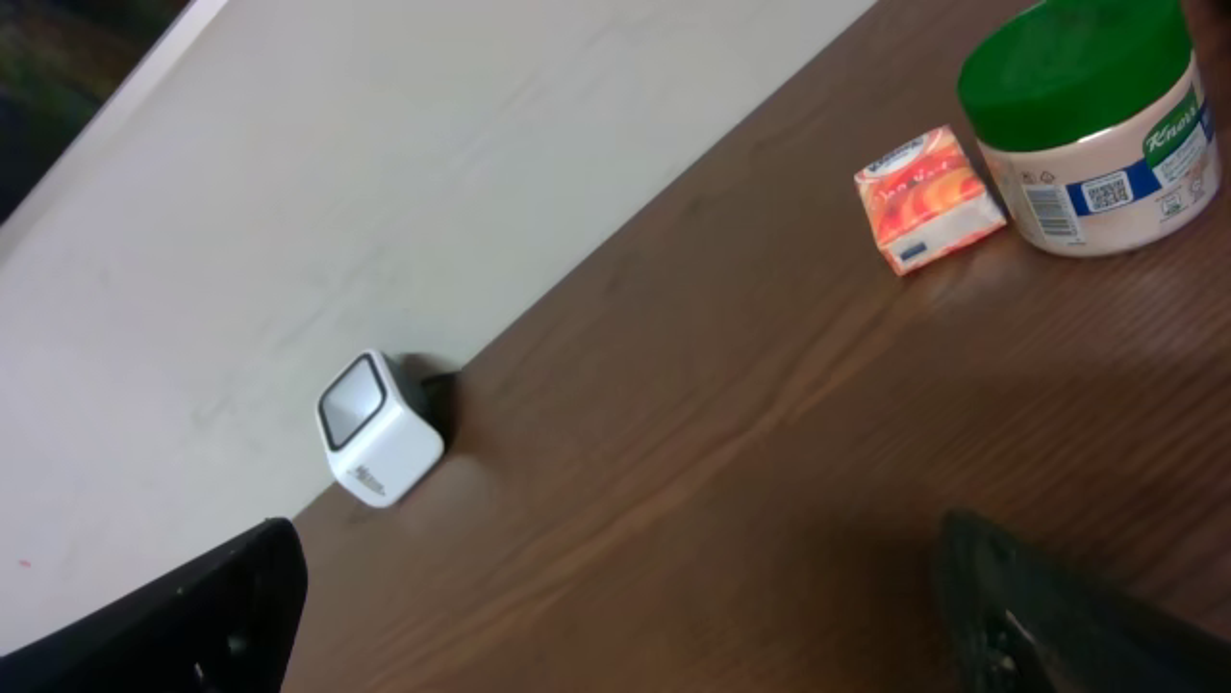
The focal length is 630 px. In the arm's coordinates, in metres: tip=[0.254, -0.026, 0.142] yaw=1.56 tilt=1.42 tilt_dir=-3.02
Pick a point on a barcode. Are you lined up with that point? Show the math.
Barcode: pixel (1053, 212)
Spot straight below the gripper: below the image
Offset right in the image ≈ 0.119 m
Offset up in the image ≈ 0.171 m
Image right, in the arm's axes = (cos(yaw), sin(yaw)) = (cos(1.56), sin(1.56)) = (0.011, 1.000)
Image up, in the arm's axes = (-sin(yaw), cos(yaw)) = (-1.000, 0.011)
Move = offset right × image right + offset up × image up = 0.119 × (0.011, 1.000) + 0.171 × (-1.000, 0.011) = (-0.170, 0.121) m
Goal = tip + move = (0.254, -0.026) + (-0.170, 0.121) = (0.084, 0.095) m
Length of the move = √((-0.170)² + 0.121²) = 0.209 m
Lined up (within 0.02 m)? 0.209 ≥ 0.02, so no
